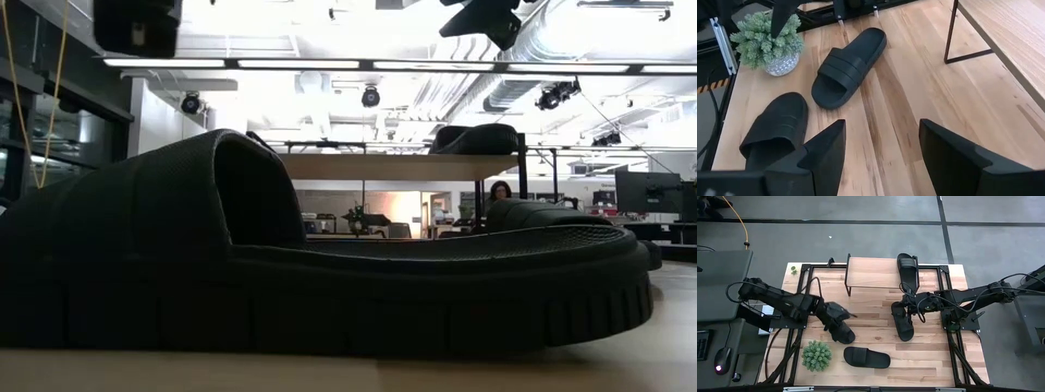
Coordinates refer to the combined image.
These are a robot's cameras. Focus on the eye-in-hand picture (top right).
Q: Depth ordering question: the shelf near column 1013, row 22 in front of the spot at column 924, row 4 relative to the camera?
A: yep
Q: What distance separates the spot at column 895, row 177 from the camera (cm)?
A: 33.6 cm
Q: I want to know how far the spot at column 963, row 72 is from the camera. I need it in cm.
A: 43.3 cm
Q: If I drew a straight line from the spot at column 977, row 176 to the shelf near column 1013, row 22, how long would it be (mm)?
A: 308 mm
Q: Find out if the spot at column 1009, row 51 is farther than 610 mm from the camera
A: nope
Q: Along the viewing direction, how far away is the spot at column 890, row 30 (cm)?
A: 54.7 cm
